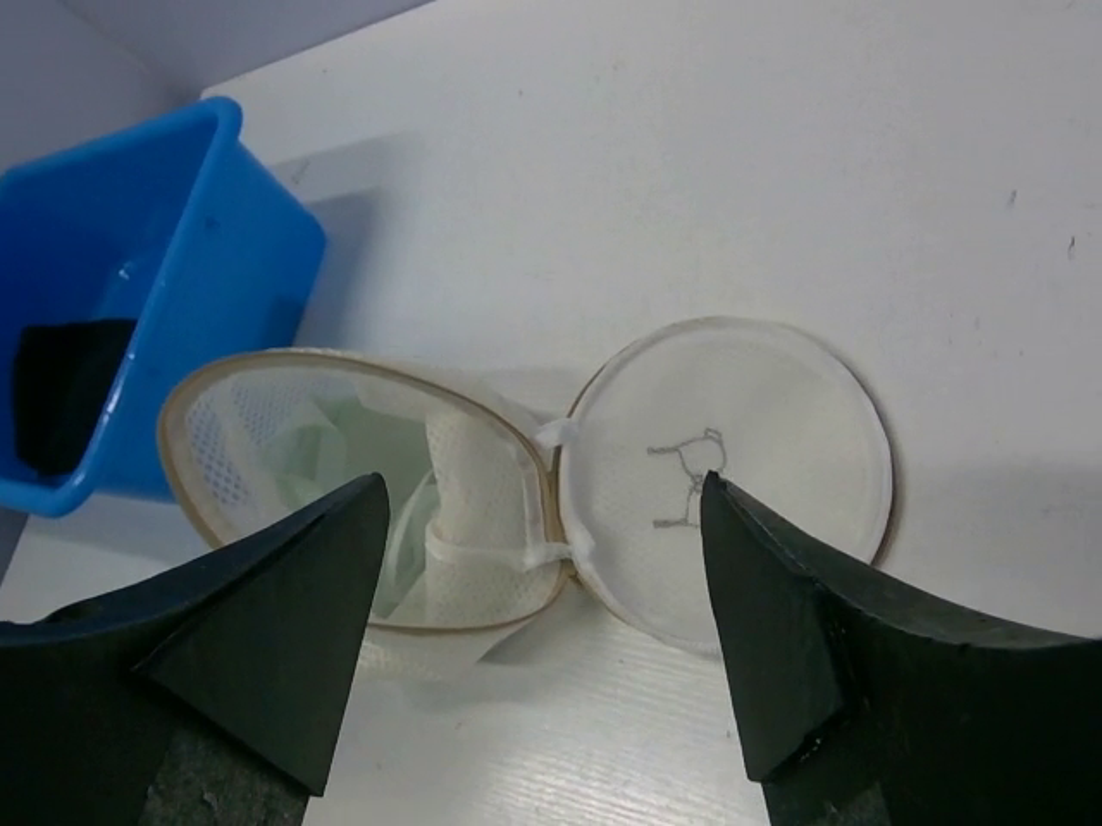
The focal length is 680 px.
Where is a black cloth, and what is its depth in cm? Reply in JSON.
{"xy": [66, 362], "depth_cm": 67.8}
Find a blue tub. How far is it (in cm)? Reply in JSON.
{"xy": [155, 224], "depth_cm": 65.7}
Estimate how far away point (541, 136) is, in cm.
49.6
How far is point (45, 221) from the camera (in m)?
0.668
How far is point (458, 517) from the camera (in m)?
0.320
